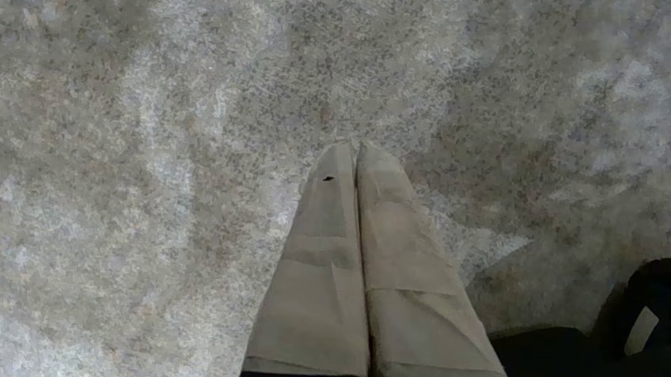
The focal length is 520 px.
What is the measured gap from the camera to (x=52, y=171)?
45.2cm

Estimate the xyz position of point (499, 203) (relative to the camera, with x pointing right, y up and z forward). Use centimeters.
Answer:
(14.7, -1.4, 47.5)

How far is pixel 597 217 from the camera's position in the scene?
0.48 meters

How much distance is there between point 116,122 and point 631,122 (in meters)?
0.44

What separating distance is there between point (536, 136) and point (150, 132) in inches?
13.18

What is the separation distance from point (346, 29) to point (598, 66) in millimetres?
209

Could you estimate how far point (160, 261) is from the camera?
0.49m

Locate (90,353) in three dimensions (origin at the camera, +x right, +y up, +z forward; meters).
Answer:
(-0.258, -0.174, 0.524)

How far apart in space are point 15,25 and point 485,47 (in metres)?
0.39

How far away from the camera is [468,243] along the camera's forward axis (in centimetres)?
48.9

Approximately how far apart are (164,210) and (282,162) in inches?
4.75

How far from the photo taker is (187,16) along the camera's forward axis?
0.41 m

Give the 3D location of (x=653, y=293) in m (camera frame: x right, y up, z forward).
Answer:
(0.273, -0.091, 0.460)

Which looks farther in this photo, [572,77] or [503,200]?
[503,200]

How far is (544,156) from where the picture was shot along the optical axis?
18.06 inches

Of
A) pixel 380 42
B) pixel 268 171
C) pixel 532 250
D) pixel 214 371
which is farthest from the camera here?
pixel 214 371

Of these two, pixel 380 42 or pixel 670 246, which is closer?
pixel 380 42

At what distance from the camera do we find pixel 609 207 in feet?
1.57

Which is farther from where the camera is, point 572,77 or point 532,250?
point 532,250

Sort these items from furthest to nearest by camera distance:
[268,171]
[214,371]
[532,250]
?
[214,371]
[532,250]
[268,171]

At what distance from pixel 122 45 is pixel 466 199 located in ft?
1.07

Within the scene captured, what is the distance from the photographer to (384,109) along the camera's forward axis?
1.443 ft

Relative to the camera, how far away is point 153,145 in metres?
0.45
